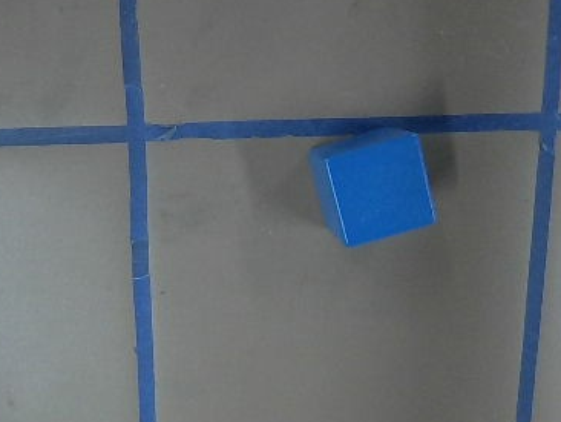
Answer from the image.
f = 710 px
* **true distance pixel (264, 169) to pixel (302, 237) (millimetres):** 46
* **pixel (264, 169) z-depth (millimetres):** 416
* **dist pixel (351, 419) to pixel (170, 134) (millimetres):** 211
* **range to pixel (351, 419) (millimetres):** 451
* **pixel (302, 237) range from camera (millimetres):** 426
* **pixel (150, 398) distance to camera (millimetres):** 430
